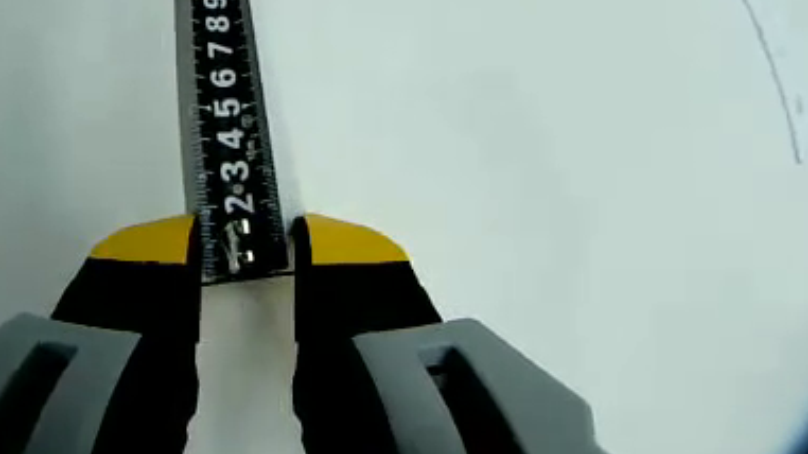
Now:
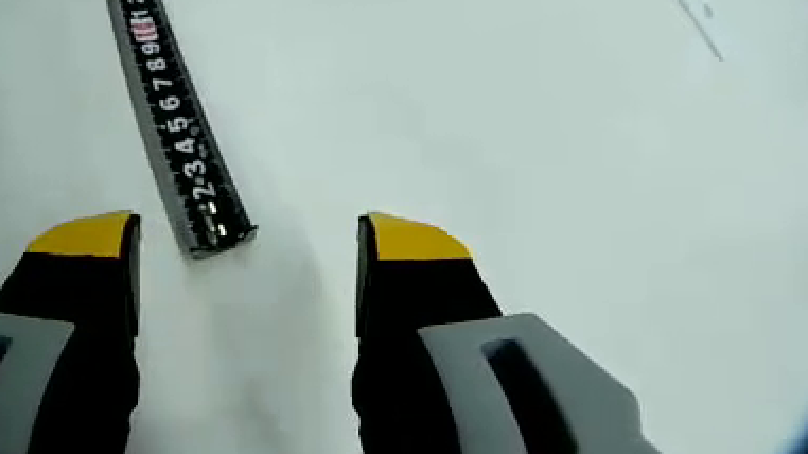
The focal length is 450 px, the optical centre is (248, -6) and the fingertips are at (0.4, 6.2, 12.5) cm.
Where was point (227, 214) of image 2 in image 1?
[262, 240]
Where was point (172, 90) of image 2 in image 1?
[231, 61]
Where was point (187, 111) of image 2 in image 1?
[243, 92]
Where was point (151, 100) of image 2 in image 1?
[200, 70]
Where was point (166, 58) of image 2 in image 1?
[231, 18]
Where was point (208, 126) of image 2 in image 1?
[265, 116]
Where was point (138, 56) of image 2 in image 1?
[197, 9]
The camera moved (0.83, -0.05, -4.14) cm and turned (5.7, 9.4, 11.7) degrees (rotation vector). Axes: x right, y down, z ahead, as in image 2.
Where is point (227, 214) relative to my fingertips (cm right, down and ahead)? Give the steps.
Same point in image 1: (262, 240)
Lens distortion: large, but it has little effect on this depth
With the camera's turn undone = (262, 240) rotated by (-5.7, -9.4, -11.7) degrees = (245, 300)
Disparity in y = 300 − 214 = 86 px
Pixels from centre = 300 − (-6) = 306 px
Depth = (focal length × move down − pixels from centre × move ahead) / disparity = (450 × (-0.05) − 306 × (-4.14)) / 86 = (-22.5 − (-1266.84)) / 86 = 1244.34 / 86 = 14.5 cm
Right of the camera ≈ -0.7 cm
Down from the camera ≈ 7.7 cm
Offset = (right, down, depth) − fingertips = (-0.7, 7.7, 14.5) − (0.4, 6.2, 12.5) = (-1.1, 1.5, 2.0) cm
If I closed now, would that point be between the fingertips? no
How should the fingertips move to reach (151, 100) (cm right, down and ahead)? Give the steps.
Same point in image 1: (200, 70)
Lens distortion: too large to triangulate
Depth by eye ≈ 18.1 cm
Right of the camera ≈ -4.0 cm
Down from the camera ≈ 4.4 cm
Offset = (right, down, depth) − fingertips = (-4.0, 4.4, 18.1) − (0.4, 6.2, 12.5) = (-4.4, -1.8, 5.6) cm
If I closed now, would that point be between the fingertips? no
